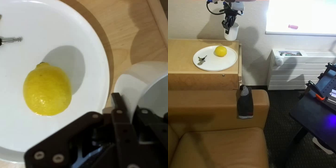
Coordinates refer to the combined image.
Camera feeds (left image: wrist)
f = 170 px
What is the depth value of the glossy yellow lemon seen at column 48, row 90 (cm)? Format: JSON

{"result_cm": 21.8}

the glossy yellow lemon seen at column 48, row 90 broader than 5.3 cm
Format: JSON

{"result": true}

